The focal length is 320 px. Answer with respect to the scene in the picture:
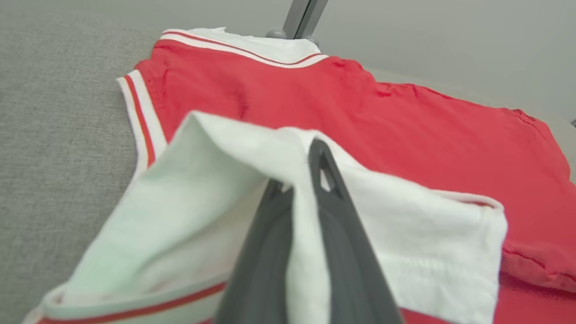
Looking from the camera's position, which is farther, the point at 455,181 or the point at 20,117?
the point at 455,181

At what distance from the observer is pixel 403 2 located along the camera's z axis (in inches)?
22.68

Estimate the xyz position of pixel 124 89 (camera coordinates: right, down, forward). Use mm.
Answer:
(-100, -45, 201)

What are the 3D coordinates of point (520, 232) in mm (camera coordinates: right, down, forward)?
(178, 55, 238)

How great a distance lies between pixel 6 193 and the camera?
0.475 ft

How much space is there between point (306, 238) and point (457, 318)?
0.08 metres

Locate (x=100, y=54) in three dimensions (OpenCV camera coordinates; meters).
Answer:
(-0.127, -0.073, 0.219)

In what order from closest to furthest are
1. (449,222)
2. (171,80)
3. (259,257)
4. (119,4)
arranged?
(259,257)
(449,222)
(171,80)
(119,4)

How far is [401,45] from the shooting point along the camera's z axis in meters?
0.66

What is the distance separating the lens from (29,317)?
0.12 metres

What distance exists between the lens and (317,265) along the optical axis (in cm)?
6.8

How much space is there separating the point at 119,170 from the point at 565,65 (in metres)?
1.06

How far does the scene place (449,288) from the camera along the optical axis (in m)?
0.11

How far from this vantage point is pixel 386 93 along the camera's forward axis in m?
0.31

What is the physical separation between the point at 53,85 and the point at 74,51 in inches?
1.51

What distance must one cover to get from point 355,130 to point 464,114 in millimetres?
159

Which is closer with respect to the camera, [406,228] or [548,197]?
[406,228]

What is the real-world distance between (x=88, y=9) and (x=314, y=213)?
1.941 feet

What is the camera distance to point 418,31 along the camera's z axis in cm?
63.3

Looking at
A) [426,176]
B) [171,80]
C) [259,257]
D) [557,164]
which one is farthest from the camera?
[557,164]

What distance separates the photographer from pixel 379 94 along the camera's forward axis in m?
0.30

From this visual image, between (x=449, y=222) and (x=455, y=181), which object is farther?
(x=455, y=181)

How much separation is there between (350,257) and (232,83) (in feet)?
0.63
